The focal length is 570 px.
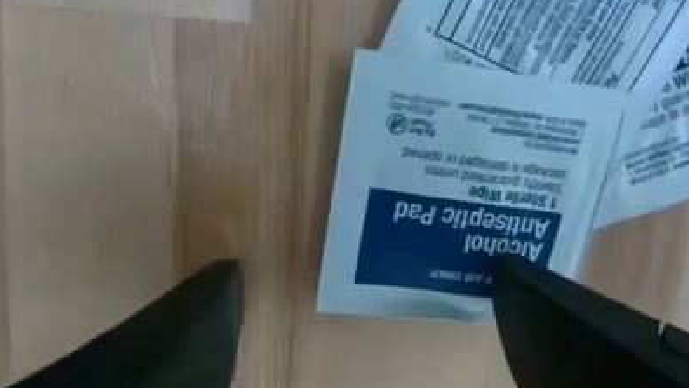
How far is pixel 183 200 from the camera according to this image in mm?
98

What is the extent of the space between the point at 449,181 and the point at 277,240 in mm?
32

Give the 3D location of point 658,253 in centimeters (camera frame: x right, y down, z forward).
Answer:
(5.8, 1.1, 10.6)

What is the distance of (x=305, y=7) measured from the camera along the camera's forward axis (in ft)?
0.30

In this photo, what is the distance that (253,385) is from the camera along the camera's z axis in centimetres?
10.6

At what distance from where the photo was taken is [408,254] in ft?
0.33

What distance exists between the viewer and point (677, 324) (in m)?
0.11

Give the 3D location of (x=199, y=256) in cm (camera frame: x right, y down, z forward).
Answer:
(-2.6, 1.1, 10.0)

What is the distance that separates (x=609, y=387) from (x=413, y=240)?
39 millimetres

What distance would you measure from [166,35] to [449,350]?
0.247 ft

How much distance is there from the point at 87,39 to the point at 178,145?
2.2 cm

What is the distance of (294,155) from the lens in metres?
0.10

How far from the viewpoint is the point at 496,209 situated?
100 millimetres

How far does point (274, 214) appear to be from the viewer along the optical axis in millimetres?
99

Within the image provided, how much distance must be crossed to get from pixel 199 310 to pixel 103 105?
39mm

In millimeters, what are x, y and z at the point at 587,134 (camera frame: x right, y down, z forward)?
(41, -10, 98)

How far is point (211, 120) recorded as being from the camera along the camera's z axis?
95 millimetres
